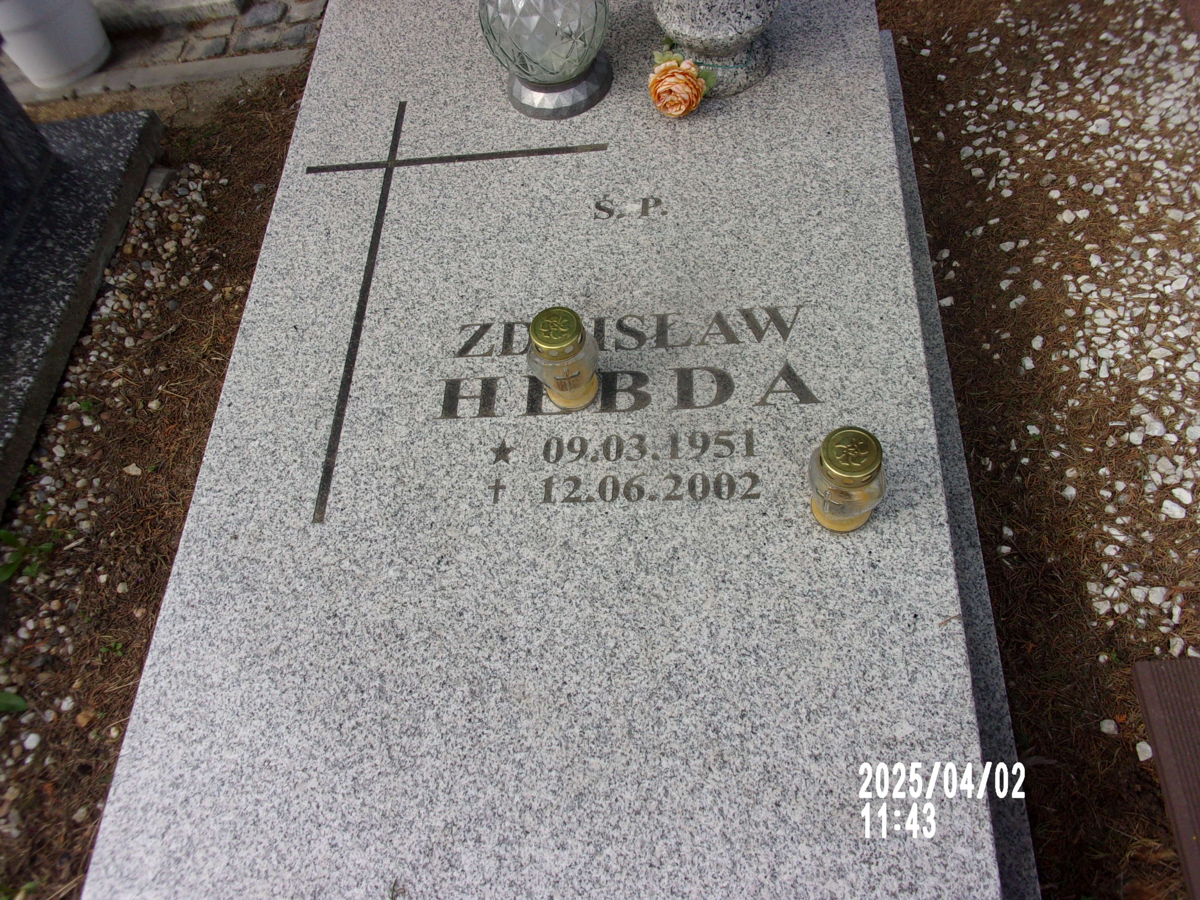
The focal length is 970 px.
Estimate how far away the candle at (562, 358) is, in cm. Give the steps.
Opposite edges: (562, 306), (562, 408)
Physical span ≈ 11.5 cm
Span in pixels = 408 − 306 = 102 px
Distance from the camera = focal length × physical span / span in pixels = 970 × 11.5 / 102 = 109.4 cm
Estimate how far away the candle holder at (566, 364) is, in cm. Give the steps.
Opposite edges: (562, 306), (562, 408)
Physical span ≈ 11.5 cm
Span in pixels = 408 − 306 = 102 px
Distance from the camera = focal length × physical span / span in pixels = 970 × 11.5 / 102 = 109.4 cm
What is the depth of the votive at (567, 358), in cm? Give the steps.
Opposite edges: (562, 306), (562, 408)
Physical span ≈ 11.5 cm
Span in pixels = 408 − 306 = 102 px
Distance from the camera = focal length × physical span / span in pixels = 970 × 11.5 / 102 = 109.4 cm
